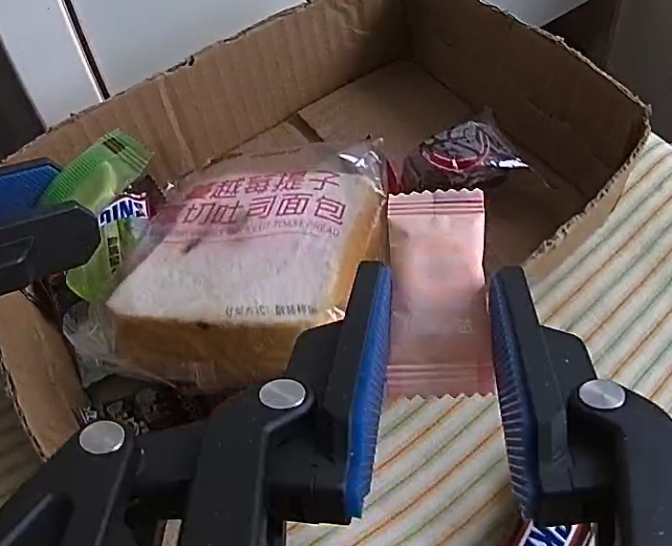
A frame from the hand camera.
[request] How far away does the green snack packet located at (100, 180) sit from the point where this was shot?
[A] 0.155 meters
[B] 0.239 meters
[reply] A
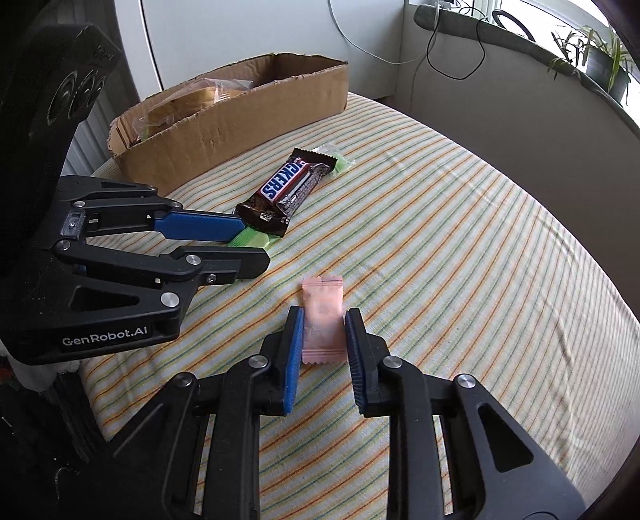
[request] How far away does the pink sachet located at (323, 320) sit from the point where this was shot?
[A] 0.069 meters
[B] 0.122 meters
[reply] B
